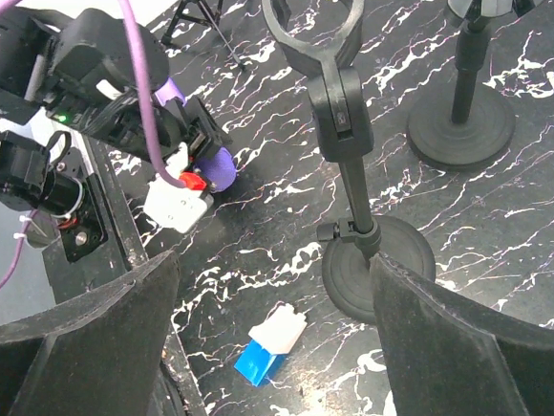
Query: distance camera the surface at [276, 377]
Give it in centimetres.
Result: 39.3 cm.
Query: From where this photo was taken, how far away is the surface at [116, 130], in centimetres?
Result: 34.1 cm.
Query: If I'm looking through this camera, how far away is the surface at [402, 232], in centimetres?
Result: 39.6 cm.
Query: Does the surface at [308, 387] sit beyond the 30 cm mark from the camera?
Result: Yep.
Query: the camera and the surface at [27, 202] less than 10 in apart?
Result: Nope.
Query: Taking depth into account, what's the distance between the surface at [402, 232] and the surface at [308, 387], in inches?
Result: 7.4 in.
